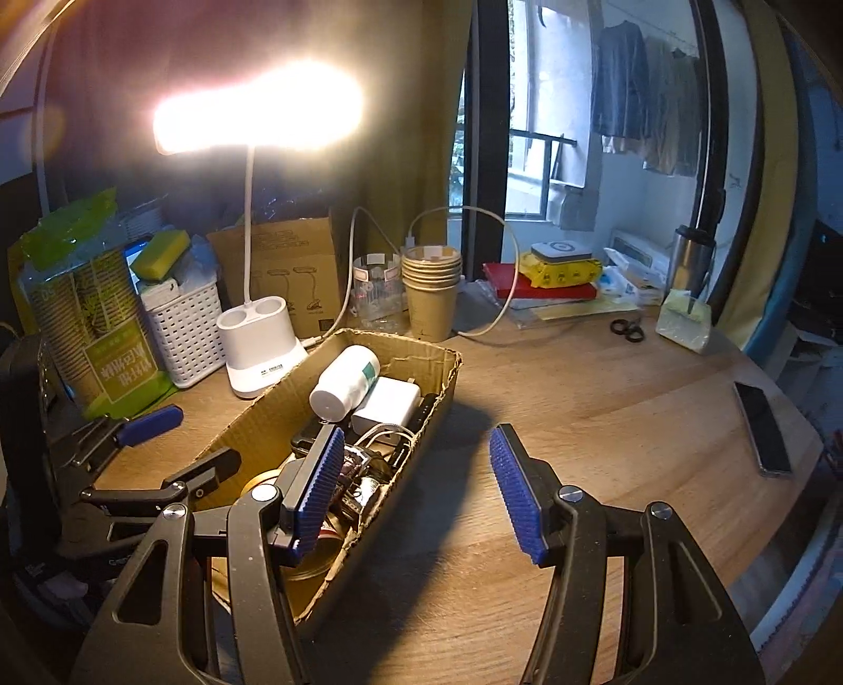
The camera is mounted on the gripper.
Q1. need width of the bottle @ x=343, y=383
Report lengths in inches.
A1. 1.6in

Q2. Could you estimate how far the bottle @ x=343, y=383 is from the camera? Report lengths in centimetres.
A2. 26.6cm

